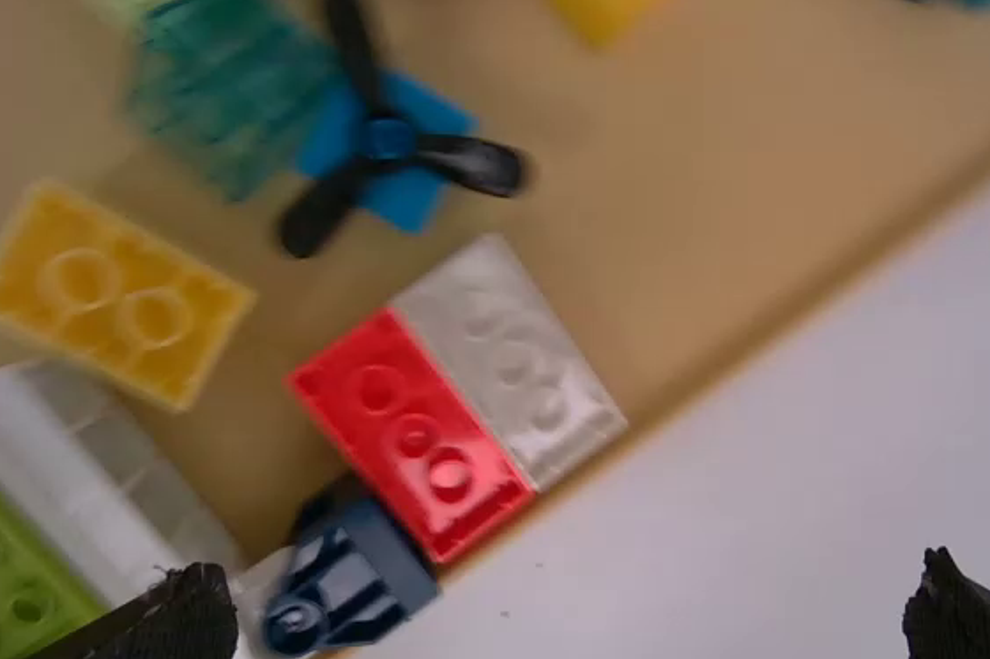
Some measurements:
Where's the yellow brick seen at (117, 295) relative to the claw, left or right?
Left
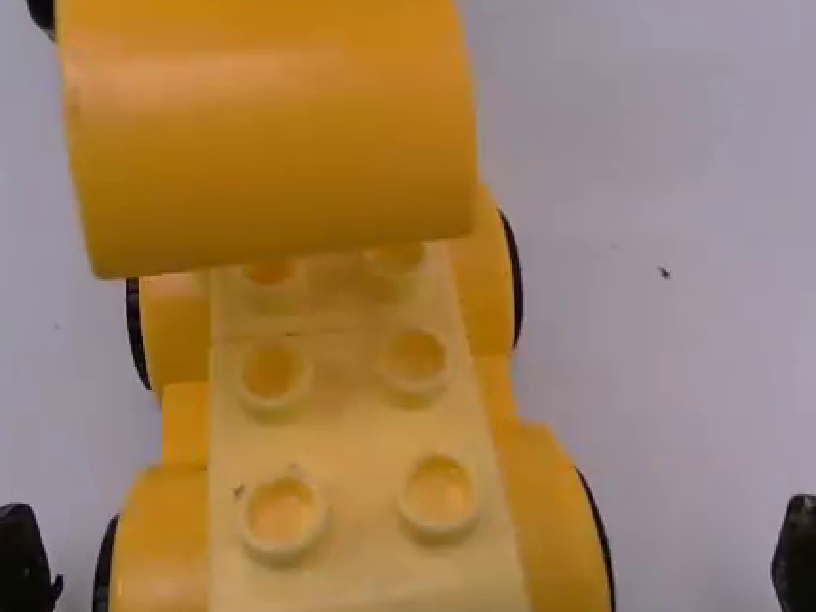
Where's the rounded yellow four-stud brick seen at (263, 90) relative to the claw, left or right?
Left
